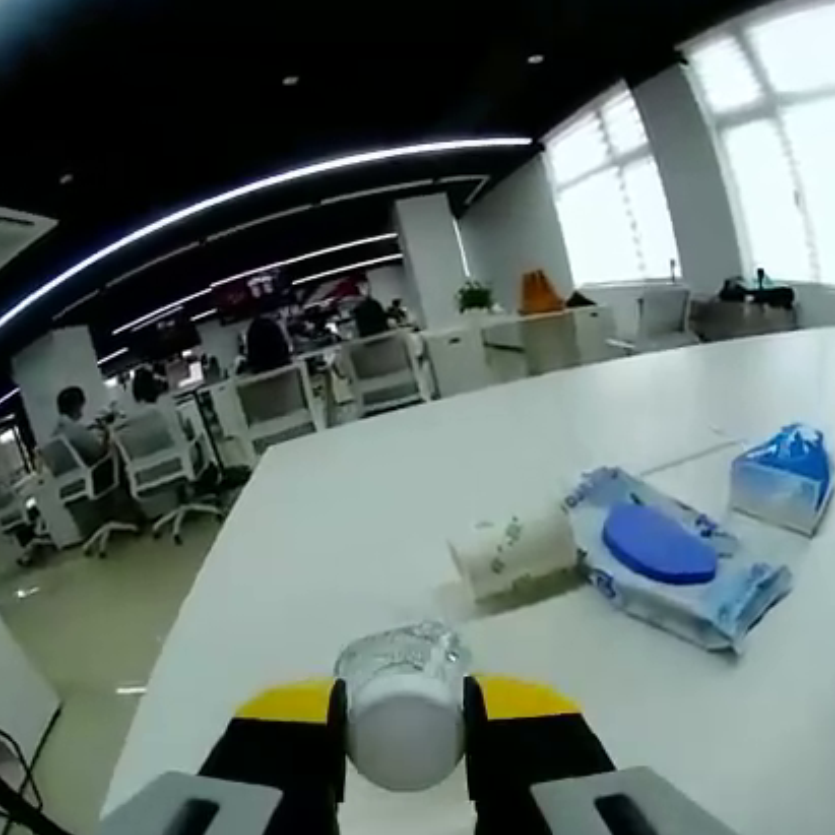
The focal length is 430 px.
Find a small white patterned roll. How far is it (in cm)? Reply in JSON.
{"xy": [512, 553], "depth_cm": 30.6}
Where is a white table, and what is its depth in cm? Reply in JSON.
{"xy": [382, 521], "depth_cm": 50.3}
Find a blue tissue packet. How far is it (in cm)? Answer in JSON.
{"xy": [781, 474], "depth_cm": 28.6}
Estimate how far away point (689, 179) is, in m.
2.33
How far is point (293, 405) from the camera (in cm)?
269.4
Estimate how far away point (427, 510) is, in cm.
49.7
